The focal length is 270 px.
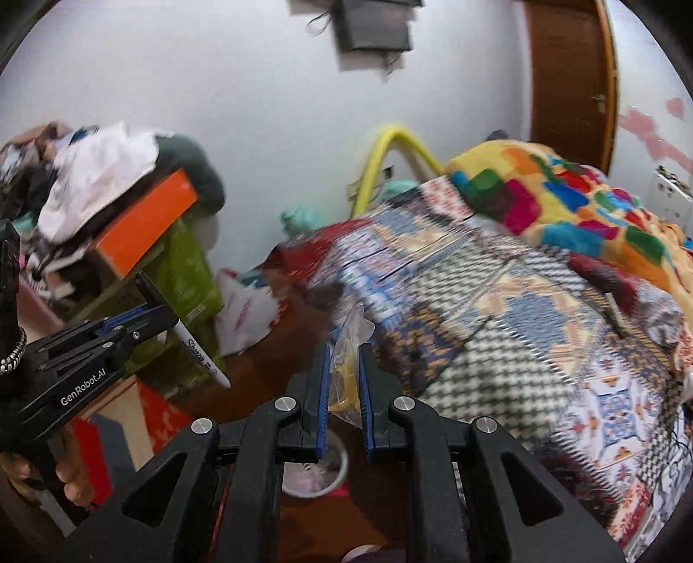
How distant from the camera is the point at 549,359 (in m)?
0.30

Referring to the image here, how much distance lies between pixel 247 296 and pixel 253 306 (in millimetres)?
48

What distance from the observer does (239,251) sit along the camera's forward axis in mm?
1169

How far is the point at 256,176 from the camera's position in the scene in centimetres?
102.9

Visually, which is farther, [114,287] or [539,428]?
[114,287]

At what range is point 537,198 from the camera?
582 mm

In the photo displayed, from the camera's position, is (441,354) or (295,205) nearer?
(441,354)

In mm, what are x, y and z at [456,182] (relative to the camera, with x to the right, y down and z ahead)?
(384, -338, 762)

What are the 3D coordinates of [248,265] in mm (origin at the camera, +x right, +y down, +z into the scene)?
(-431, -99, 1237)

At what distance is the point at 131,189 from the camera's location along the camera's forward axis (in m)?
0.48

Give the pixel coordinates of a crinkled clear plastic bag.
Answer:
(347, 347)

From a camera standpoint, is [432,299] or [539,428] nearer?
[539,428]

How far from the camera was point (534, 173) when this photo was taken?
614 millimetres

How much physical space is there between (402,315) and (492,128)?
7.359 feet

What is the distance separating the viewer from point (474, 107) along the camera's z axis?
1.46m

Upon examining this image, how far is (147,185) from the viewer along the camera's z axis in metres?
0.52

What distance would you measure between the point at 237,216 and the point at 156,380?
75.5cm

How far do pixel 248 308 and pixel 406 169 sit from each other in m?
1.19
